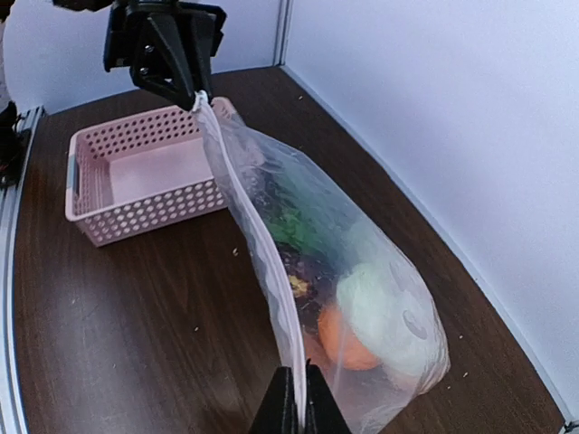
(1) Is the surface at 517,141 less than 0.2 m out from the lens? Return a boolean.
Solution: false
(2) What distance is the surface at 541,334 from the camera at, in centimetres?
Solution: 36.9 cm
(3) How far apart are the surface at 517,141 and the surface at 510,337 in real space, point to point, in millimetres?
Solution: 311 mm
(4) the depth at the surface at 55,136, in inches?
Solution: 21.3 in
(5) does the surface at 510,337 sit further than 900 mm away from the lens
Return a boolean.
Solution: false
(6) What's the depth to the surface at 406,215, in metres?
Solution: 0.524 m
